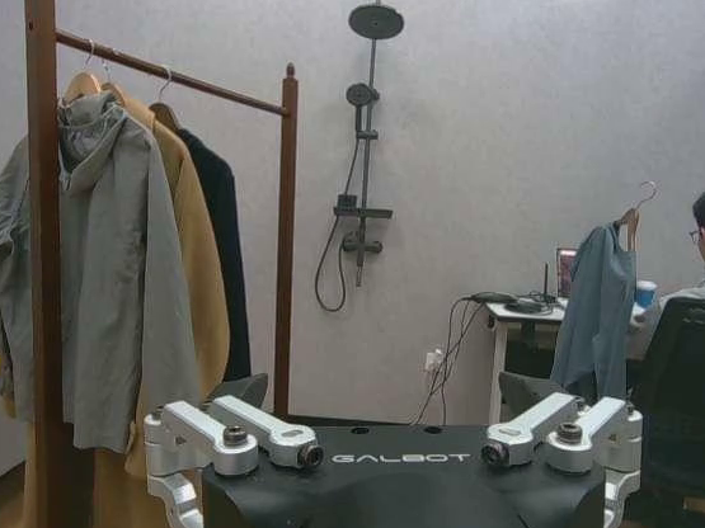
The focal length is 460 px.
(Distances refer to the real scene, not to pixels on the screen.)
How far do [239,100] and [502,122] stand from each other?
1.34 meters

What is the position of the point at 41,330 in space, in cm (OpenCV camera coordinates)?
(-53.2, 11.4, 77.7)

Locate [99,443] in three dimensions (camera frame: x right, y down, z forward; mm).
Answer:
(-467, 332, 843)

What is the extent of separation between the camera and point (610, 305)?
4.090 feet

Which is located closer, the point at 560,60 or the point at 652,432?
the point at 652,432

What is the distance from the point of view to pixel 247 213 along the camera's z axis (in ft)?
7.08

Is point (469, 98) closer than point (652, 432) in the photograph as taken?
No

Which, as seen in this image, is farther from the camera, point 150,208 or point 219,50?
point 219,50

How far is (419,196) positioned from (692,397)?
126.1 centimetres

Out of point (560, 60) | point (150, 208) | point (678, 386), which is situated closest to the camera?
point (150, 208)

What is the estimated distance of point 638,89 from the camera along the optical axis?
6.713 ft

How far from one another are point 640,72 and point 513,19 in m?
0.62

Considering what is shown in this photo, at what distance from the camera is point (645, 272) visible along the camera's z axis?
2.13 metres

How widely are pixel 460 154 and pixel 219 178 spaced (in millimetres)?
1402

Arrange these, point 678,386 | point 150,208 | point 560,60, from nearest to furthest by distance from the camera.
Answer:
point 150,208
point 678,386
point 560,60

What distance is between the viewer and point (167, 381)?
2.576ft

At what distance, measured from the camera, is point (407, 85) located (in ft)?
6.80

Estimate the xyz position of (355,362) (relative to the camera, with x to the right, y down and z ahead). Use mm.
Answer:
(13, 472, 2224)

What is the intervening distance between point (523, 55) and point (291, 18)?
1.06 m

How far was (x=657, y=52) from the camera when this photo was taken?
202.8 centimetres

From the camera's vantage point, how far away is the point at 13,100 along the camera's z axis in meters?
2.04

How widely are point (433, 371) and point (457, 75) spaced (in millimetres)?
1368

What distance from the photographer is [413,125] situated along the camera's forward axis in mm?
2092
